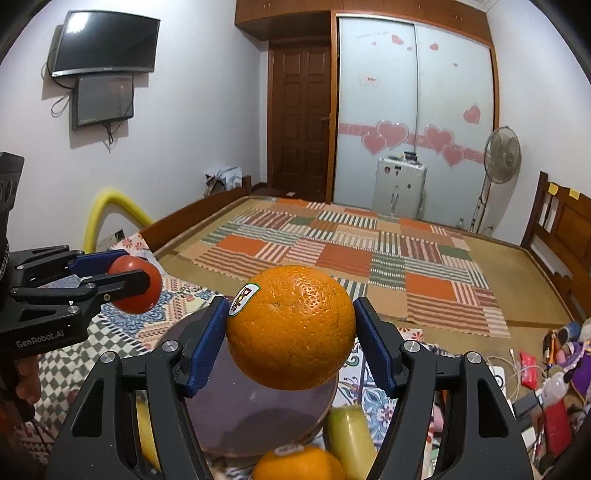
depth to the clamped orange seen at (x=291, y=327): 0.09 m
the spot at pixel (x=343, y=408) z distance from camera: 0.15 m
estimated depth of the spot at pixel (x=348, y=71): 1.51 m
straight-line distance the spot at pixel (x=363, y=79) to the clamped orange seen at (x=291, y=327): 2.13 m
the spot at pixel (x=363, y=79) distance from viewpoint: 1.50 m
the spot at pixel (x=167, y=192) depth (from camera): 1.50 m
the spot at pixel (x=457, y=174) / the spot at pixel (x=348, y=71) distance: 1.31 m
